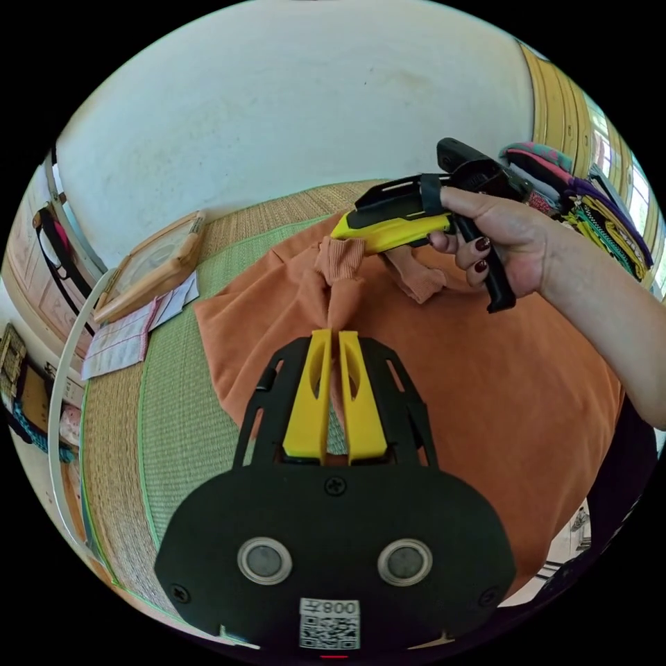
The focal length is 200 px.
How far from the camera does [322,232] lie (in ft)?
1.372

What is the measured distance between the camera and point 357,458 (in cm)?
6.2

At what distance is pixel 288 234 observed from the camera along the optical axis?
1.525 feet

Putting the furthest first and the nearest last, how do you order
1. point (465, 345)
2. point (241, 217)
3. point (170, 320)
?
point (241, 217)
point (170, 320)
point (465, 345)

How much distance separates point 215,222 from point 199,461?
0.817 metres

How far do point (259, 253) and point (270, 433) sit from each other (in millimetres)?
469

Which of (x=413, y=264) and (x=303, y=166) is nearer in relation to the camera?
(x=413, y=264)

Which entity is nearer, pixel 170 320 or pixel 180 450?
pixel 180 450

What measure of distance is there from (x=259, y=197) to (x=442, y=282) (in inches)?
30.13

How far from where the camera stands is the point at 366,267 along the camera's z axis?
0.352 metres

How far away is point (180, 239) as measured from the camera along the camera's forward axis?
504 millimetres

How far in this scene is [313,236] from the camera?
1.348 ft

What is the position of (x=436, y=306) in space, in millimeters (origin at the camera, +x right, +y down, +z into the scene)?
(164, -53, 290)

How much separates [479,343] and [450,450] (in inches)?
6.45

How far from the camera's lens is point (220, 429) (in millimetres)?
222

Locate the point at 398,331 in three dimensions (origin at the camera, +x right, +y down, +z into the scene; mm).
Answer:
(91, -11, 271)

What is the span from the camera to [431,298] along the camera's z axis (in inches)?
11.78

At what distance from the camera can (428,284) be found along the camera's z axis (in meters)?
0.282

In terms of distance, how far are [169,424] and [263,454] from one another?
303 mm

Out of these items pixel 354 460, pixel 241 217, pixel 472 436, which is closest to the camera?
pixel 354 460

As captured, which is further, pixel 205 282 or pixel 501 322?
pixel 205 282

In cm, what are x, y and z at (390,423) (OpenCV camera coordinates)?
(2.2, 3.3, 7.0)

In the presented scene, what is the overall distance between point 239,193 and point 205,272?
43.0 centimetres
